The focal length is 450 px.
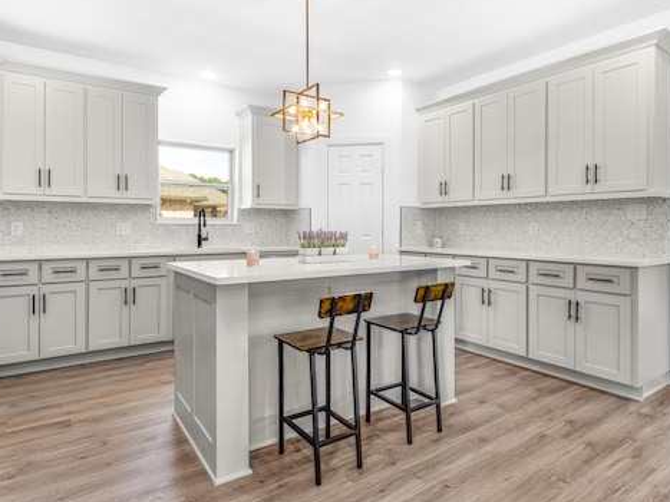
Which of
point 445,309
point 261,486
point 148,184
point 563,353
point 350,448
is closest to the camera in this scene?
point 261,486

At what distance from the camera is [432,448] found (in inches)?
102

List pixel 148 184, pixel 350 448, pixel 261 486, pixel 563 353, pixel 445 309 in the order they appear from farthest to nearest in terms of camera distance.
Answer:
1. pixel 148 184
2. pixel 563 353
3. pixel 445 309
4. pixel 350 448
5. pixel 261 486

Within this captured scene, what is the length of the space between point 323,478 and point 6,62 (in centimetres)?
427

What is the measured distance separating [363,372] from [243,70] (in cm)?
375

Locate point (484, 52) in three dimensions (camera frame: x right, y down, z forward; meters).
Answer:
(1.53, -2.04, 4.60)

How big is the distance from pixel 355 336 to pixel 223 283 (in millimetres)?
740

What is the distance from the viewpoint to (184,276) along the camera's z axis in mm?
2808

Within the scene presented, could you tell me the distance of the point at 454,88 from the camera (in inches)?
219

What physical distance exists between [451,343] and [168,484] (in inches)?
78.8

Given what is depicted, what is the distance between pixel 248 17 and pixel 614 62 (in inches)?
119

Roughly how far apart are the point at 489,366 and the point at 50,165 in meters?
4.45

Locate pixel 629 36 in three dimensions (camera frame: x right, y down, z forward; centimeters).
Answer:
(257, -187, 389)

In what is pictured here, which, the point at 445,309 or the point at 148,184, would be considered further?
the point at 148,184

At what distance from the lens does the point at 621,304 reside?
3.33 m

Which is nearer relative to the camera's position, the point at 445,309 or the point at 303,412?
the point at 303,412

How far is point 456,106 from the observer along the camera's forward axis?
4.94 m

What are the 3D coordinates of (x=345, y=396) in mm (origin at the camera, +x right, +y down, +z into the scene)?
(67, 944, 2932)

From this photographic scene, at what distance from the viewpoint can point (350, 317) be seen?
297 cm

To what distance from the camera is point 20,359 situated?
3881 millimetres

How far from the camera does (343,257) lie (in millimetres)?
3054

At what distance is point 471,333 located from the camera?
452cm

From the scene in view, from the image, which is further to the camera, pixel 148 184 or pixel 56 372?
pixel 148 184
